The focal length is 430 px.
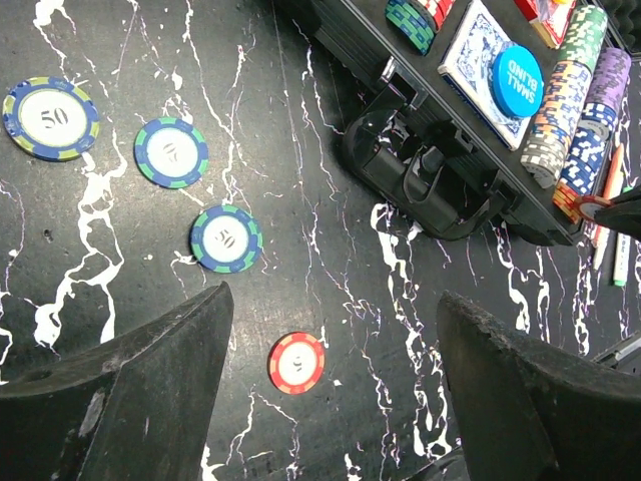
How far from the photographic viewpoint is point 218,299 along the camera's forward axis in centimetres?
13.5

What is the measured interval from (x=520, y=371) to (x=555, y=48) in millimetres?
366

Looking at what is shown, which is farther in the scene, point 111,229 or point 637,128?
point 637,128

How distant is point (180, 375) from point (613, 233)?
56.6 cm

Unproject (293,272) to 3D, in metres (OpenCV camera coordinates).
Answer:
(-0.017, 0.021, 0.287)

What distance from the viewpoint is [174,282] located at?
24.8 cm

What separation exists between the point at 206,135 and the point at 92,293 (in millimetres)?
108

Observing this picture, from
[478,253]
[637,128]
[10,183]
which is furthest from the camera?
[637,128]

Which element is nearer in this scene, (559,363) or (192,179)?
(559,363)

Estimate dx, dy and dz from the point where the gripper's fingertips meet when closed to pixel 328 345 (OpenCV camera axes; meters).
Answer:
(0.002, 0.053, 0.149)

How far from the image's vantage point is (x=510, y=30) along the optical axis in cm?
32.5

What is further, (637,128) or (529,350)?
(637,128)

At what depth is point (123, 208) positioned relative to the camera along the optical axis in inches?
9.27

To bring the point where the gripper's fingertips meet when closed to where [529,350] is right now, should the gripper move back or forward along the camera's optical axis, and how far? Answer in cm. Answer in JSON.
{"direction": "back", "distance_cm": 6.0}

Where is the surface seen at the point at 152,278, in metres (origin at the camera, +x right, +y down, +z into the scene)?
(-0.093, 0.021, 0.242)

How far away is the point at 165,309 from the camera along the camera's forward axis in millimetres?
245

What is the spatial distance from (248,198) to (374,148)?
9.2 cm

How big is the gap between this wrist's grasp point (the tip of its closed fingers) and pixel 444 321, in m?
0.039

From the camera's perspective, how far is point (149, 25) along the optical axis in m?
0.244

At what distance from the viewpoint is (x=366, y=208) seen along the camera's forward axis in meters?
0.318

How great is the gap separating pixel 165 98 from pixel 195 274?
0.331 ft

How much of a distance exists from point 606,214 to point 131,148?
0.335 metres

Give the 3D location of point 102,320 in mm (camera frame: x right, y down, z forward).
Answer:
(-114, 42, 229)

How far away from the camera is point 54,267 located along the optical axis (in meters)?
0.219

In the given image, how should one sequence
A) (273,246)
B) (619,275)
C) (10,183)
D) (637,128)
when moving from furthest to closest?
(637,128) > (619,275) > (273,246) > (10,183)

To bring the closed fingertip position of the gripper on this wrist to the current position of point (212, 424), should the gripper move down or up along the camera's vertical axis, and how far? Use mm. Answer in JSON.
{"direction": "down", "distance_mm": 90}

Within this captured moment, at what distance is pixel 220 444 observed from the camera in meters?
0.259
